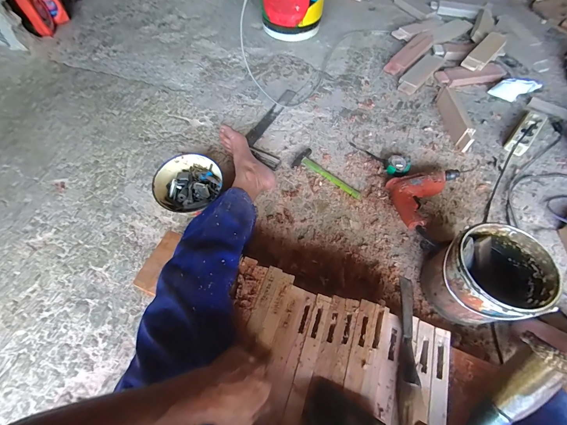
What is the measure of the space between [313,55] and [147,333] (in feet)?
3.910

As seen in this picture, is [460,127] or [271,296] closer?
[271,296]

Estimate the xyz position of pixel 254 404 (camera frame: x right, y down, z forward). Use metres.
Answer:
(-0.038, 0.255, 0.361)

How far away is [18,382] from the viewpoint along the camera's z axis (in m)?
0.567

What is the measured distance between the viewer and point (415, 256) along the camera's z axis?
0.723 meters

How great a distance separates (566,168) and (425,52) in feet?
2.173

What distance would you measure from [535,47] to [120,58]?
5.782ft

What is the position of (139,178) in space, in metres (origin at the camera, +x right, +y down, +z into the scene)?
(-0.444, -0.105, 0.837)

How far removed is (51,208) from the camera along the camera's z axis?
2.560ft

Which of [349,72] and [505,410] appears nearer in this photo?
[505,410]

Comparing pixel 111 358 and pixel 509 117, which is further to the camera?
pixel 509 117

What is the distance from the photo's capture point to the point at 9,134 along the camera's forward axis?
2.972 feet

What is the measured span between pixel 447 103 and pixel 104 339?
1.222 metres

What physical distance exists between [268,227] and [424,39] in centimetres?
105.6

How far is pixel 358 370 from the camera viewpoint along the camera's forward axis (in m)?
0.478

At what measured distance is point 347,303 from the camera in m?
0.539

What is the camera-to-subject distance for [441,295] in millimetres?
608

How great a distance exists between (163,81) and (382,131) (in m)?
0.864

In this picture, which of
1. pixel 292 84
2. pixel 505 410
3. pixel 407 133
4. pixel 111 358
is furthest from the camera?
pixel 292 84

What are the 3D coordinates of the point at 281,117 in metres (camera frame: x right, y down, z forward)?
(-0.008, -0.337, 0.966)

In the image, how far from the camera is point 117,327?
2.068 ft

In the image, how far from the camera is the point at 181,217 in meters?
0.777

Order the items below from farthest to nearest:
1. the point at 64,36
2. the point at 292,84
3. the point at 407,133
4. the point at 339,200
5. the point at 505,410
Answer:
the point at 64,36
the point at 292,84
the point at 407,133
the point at 339,200
the point at 505,410
